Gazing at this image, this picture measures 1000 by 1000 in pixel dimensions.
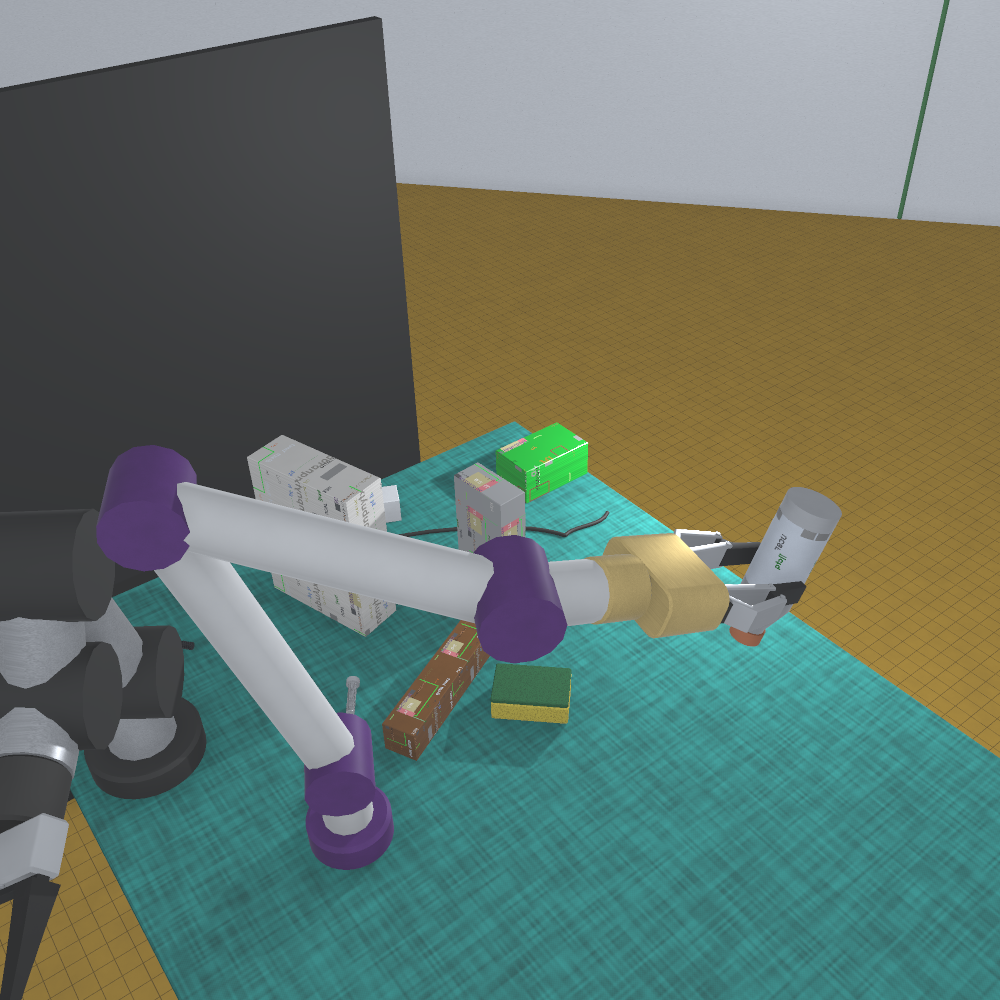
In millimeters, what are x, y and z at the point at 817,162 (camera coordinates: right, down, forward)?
(1178, -1252, 3840)

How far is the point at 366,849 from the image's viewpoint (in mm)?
1000

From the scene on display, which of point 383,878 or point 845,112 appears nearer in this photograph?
point 383,878

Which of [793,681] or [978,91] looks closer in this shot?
[793,681]

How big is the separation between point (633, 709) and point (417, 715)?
24.6 centimetres

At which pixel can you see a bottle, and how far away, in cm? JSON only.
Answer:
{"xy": [790, 547], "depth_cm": 88.1}

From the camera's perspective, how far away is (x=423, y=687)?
114.7cm

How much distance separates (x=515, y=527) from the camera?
1220 mm

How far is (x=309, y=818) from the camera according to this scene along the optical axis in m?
1.023

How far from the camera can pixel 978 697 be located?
6.650ft

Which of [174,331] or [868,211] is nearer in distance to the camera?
[174,331]

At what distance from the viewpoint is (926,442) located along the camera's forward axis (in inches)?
107.16

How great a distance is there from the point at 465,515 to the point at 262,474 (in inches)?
9.65

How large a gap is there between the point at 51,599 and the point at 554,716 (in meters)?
0.551

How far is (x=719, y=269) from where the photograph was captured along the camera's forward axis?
358.1 cm

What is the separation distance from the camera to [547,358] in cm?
312.2

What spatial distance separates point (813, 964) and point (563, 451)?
75.8 cm

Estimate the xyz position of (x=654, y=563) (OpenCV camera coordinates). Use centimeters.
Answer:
(12.3, 5.1, 82.5)

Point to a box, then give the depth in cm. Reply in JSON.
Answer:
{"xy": [434, 692], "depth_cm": 114.1}
